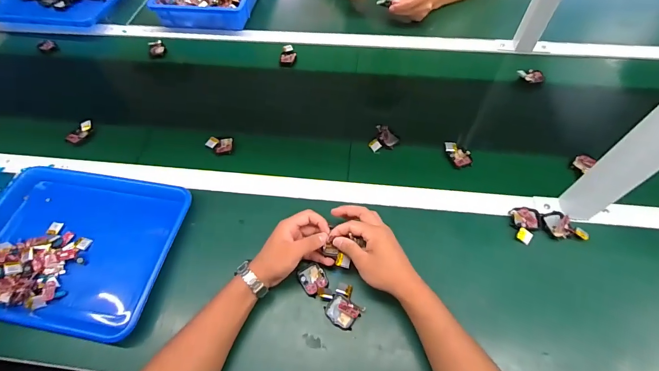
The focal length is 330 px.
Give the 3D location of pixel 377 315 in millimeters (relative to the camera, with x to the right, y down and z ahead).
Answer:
(68, 186, 477)

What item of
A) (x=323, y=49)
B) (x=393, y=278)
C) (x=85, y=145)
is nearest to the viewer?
(x=393, y=278)

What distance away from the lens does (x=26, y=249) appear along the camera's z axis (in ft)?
1.726

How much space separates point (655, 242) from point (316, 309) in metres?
0.526

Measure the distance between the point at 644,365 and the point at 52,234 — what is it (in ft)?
2.918

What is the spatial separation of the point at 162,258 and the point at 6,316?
0.769 feet

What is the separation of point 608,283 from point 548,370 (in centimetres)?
16.9

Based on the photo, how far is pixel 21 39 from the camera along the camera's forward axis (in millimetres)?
1055

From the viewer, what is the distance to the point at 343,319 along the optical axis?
47.3 centimetres

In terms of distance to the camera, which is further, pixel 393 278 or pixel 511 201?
pixel 511 201

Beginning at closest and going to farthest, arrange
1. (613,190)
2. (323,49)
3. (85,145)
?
(613,190) < (85,145) < (323,49)

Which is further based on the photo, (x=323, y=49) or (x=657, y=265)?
(x=323, y=49)

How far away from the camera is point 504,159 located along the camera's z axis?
2.342ft

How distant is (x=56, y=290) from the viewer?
19.76 inches

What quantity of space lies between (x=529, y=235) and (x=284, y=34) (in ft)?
2.151

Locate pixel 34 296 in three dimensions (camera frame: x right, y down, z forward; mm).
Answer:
(-435, 163, 492)

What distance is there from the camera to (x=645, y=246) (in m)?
0.512

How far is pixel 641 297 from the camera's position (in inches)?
18.67

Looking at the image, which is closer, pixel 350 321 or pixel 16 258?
pixel 350 321

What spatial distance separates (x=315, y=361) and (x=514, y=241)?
0.351 meters

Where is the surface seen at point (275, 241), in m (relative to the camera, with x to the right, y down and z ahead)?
(-0.076, 0.079, 0.472)

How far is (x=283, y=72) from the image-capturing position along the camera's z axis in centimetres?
78.2

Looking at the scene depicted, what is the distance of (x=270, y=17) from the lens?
94.1 centimetres
